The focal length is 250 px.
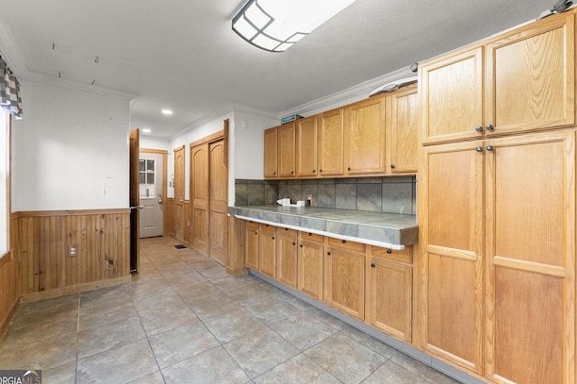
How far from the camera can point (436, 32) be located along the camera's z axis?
6.37 feet

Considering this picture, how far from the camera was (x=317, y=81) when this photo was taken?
285cm

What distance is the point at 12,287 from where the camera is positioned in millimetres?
2462

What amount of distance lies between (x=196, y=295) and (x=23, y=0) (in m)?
2.93

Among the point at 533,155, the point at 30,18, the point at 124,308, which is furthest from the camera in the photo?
the point at 124,308

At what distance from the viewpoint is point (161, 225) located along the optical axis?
627cm

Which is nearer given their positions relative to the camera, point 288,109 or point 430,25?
point 430,25

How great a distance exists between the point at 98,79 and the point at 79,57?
0.55 m

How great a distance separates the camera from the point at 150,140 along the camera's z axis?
5967 mm

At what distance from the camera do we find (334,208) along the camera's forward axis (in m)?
3.31

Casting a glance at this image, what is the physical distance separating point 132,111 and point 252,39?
3216 mm

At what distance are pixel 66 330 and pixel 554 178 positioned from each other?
371cm

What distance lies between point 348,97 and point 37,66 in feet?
11.2

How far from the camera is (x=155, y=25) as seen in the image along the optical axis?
1.84m

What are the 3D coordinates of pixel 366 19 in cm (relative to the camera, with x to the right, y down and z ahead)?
(55, -124, 177)

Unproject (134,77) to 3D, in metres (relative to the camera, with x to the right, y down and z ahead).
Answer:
(-1.74, -1.29, 2.75)

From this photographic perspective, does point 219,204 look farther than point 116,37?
Yes

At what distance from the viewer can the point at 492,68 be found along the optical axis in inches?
60.0

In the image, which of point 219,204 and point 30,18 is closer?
point 30,18

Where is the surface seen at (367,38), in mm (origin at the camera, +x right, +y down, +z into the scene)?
(633, -1241, 2000)

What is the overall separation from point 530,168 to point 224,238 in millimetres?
3571

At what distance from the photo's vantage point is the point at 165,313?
8.30 ft

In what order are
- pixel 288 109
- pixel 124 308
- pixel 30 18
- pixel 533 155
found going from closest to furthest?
pixel 533 155 < pixel 30 18 < pixel 124 308 < pixel 288 109
